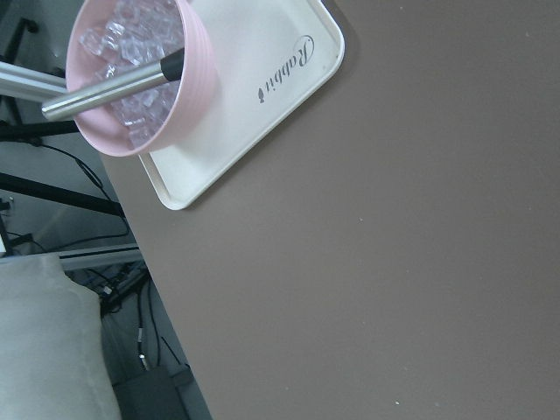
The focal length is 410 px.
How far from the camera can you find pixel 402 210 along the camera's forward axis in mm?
387

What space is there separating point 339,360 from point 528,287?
0.633 ft

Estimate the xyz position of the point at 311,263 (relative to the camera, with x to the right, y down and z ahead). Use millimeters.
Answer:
(34, 56, 439)

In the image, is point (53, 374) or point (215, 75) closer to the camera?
point (215, 75)

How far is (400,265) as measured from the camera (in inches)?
15.37

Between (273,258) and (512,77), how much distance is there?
289 mm

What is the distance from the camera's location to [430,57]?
0.37m

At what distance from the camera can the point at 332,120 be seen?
421mm

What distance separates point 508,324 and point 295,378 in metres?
0.23

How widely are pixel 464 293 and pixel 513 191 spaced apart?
9.8cm

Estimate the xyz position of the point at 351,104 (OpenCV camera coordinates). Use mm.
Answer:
(72, -109, 411)

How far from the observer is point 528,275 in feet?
1.10

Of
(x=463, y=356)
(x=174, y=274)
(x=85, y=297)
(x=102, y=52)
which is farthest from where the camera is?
(x=85, y=297)

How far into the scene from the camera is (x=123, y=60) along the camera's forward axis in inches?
18.64

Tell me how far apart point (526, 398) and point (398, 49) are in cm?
32.8

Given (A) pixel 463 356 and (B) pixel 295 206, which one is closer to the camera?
(A) pixel 463 356

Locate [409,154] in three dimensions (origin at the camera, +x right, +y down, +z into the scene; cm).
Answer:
(12.2, -5.5, 38.3)

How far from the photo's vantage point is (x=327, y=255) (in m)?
0.43

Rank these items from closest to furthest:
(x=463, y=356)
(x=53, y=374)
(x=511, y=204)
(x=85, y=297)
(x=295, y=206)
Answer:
(x=511, y=204) → (x=463, y=356) → (x=295, y=206) → (x=53, y=374) → (x=85, y=297)

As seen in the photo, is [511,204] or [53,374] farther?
[53,374]

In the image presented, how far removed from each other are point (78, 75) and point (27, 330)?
2.348 ft

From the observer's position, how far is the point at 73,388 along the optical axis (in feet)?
3.13

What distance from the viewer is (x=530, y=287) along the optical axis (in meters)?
0.34
